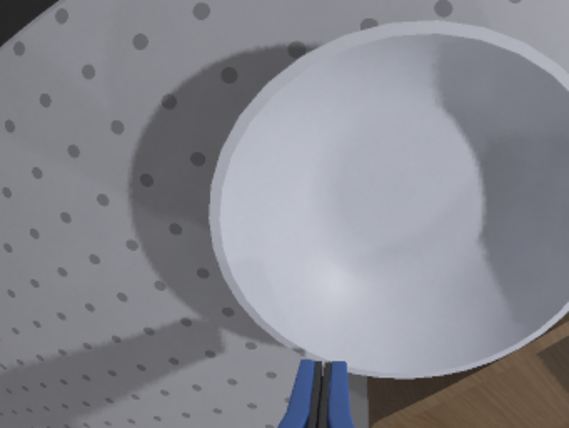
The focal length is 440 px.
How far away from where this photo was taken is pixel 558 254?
0.124m

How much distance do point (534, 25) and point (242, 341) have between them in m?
0.167

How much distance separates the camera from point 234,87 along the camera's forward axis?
0.133 meters

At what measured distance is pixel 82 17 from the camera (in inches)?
4.93

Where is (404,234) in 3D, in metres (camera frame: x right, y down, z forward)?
(0.041, 0.007, 0.148)

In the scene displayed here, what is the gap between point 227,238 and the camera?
12.5 cm

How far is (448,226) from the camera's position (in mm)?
144

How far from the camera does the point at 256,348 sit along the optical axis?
193mm

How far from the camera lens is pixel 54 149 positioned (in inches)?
5.95

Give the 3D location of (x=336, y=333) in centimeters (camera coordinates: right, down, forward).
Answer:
(1.8, 4.1, 14.9)

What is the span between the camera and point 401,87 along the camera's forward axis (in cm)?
11.9

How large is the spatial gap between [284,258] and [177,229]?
4.5 centimetres
